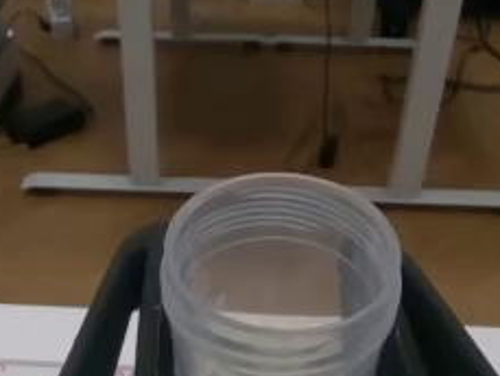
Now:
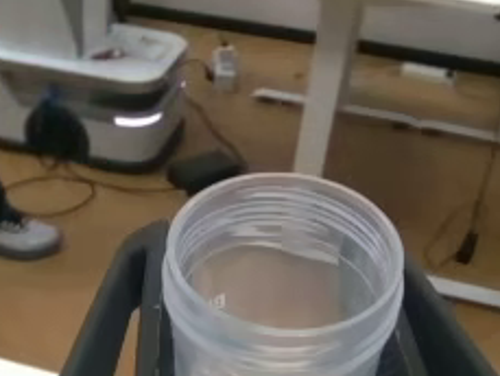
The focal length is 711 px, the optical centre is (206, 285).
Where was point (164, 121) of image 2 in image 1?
out of view
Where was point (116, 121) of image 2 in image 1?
out of view
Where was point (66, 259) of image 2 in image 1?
out of view
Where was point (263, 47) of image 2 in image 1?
out of view
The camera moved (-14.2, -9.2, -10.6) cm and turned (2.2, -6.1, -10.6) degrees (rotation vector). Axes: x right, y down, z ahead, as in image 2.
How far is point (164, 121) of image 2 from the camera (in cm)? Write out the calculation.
Match in image 1: out of view, so can't triangulate
Depth by eye ≈ 207.8 cm
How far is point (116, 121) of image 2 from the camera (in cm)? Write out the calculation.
Match in image 1: out of view, so can't triangulate
Depth by eye ≈ 199.6 cm
